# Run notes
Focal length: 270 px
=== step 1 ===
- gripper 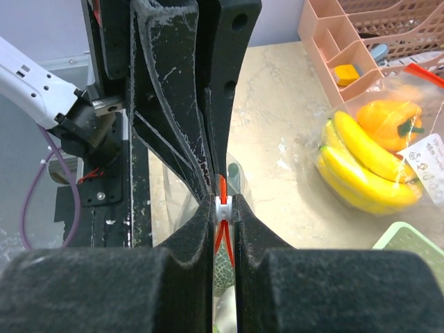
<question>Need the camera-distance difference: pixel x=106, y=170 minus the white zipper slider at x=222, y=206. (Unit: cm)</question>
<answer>37.1</answer>
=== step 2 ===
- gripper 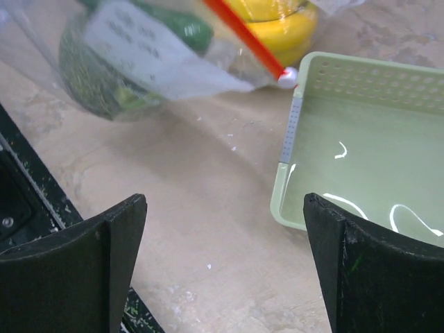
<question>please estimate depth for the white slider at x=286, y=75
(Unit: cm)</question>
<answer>22.5</answer>
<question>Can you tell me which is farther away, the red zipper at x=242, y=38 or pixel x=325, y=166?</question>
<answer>pixel x=325, y=166</answer>
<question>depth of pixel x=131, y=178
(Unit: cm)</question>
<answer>40.2</answer>
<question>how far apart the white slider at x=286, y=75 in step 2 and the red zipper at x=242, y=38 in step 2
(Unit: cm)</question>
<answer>5.3</answer>
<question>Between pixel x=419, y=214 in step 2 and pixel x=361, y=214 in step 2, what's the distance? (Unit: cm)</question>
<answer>7.2</answer>
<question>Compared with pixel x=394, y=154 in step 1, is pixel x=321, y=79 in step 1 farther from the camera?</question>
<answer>Yes.</answer>
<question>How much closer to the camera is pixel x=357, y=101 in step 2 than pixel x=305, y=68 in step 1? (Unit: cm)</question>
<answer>23.6</answer>
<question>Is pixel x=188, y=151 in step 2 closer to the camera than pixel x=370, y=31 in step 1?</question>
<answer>Yes.</answer>
